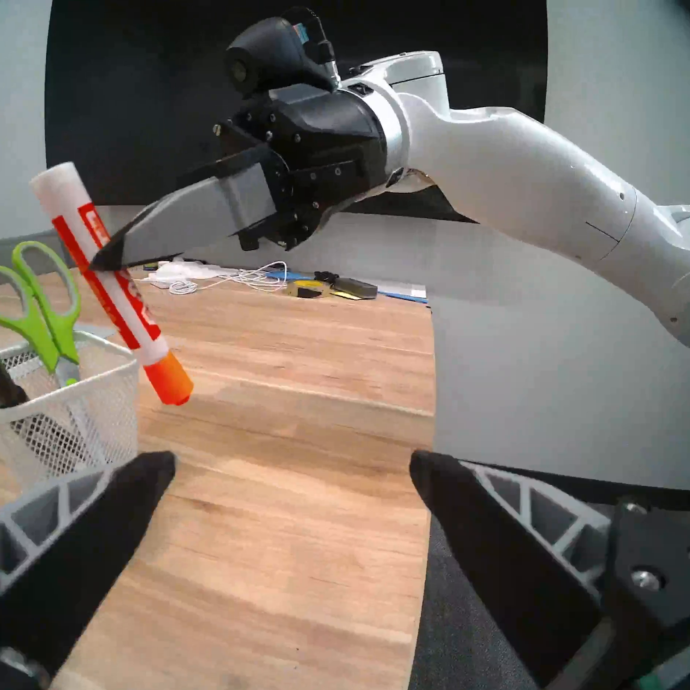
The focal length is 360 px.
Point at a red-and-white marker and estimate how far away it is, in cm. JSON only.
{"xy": [58, 188], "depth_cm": 12.1}
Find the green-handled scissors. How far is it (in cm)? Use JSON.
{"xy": [45, 328], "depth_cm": 24.6}
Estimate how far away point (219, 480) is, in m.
0.29
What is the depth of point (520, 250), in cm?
102.3
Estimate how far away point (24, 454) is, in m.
0.18
